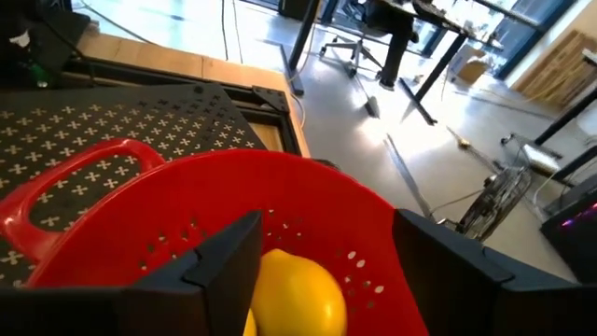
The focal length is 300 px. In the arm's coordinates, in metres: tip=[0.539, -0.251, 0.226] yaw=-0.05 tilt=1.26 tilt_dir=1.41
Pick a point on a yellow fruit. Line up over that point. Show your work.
Yellow fruit: at (297, 294)
Where the gripper would land: (300, 272)
Gap right in the image ≈ 0.000 m
Gap up in the image ≈ -0.010 m
Image right, in the arm's axes = (cos(yaw), sin(yaw)) = (cos(-0.05), sin(-0.05)) = (0.999, -0.050)
Image up, in the arm's axes = (-sin(yaw), cos(yaw)) = (0.050, 0.999)
Move = gap right × image right + gap up × image up = 0.000 × (0.999, -0.050) + (-0.010) × (0.050, 0.999) = (-0.001, -0.010) m
Target = tip + move = (0.539, -0.251) + (-0.001, -0.010) = (0.538, -0.261) m
Distance to move = √((-0.001)² + (-0.010)²) = 0.010 m
Lined up to begin with (within 0.02 m)? 0.010 < 0.02, so yes
